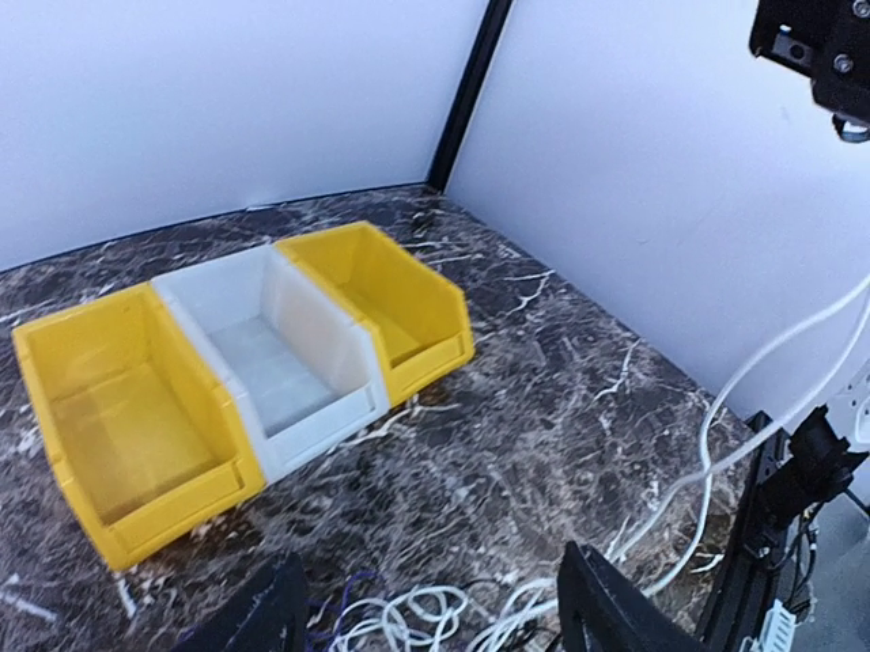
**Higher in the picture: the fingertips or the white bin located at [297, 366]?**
the white bin located at [297, 366]

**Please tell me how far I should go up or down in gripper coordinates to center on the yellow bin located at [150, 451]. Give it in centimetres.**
down by 11.8

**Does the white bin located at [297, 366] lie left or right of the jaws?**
left

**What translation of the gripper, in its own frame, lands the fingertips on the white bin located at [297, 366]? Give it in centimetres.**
left by 11.8, down by 11.1 and forward by 29.8

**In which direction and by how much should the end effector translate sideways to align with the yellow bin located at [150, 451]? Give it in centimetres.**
left by 20.7

